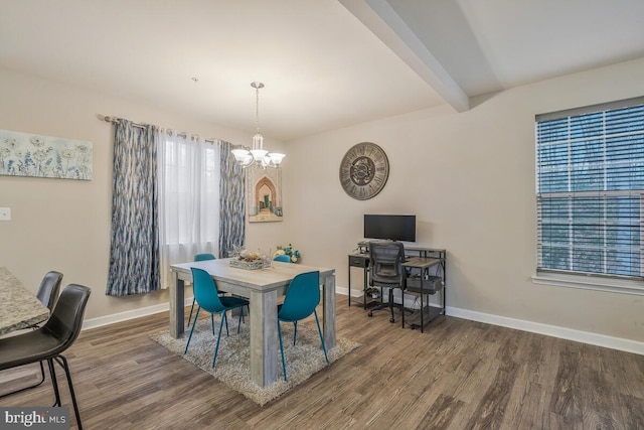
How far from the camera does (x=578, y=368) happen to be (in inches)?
103

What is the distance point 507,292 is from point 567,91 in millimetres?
2224

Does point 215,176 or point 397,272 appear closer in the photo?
point 397,272

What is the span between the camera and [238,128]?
4949 mm

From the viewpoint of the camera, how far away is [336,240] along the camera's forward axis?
513 cm

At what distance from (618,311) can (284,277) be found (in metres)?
3.19

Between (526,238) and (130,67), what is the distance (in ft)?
14.5

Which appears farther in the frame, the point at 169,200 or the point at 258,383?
the point at 169,200

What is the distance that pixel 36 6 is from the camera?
2.11 metres

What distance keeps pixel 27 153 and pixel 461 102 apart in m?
4.62

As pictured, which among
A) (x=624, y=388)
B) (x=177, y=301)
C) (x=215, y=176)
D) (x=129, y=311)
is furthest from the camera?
(x=215, y=176)

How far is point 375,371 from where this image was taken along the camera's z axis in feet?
8.48

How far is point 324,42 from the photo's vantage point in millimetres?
2541

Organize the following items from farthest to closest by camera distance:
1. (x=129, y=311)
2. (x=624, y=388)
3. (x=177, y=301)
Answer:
(x=129, y=311) > (x=177, y=301) > (x=624, y=388)

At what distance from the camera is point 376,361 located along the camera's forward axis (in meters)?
2.76

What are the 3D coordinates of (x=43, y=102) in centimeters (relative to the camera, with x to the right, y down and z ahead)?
(-288, -117, 322)

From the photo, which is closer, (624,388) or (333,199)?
(624,388)

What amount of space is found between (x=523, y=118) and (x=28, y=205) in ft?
17.4

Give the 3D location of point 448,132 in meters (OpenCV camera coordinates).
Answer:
(1.60, -1.05, 3.95)

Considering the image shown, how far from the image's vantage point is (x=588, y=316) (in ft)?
10.2

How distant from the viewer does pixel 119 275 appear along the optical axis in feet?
12.0

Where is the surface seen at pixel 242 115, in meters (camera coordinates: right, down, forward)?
(-1.11, -1.39, 4.33)

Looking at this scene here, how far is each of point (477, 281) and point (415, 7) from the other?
3.02 m
